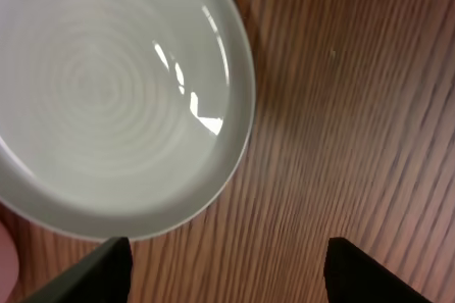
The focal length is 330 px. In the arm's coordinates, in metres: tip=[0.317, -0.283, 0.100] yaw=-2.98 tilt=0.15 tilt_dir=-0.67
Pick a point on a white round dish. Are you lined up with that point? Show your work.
White round dish: at (86, 59)
Spot straight below the gripper: (240, 141)
Offset right in the picture ~ -0.089 m
Offset up in the picture ~ 0.044 m
Picture right, in the arm's axes = (cos(yaw), sin(yaw)) = (cos(-2.98), sin(-2.98)) = (-0.987, -0.161)
Picture up, in the arm's axes = (-sin(yaw), cos(yaw)) = (0.161, -0.987)
Move = offset right * picture right + offset up * picture up = -0.089 * (-0.987, -0.161) + 0.044 * (0.161, -0.987) = (0.095, -0.029) m
Goal = tip + move = (0.317, -0.283) + (0.095, -0.029) = (0.412, -0.312) m
Length of the move = sqrt(0.095**2 + (-0.029)**2) = 0.099 m
Lined up (within 0.02 m)? 0.099 >= 0.02, so no
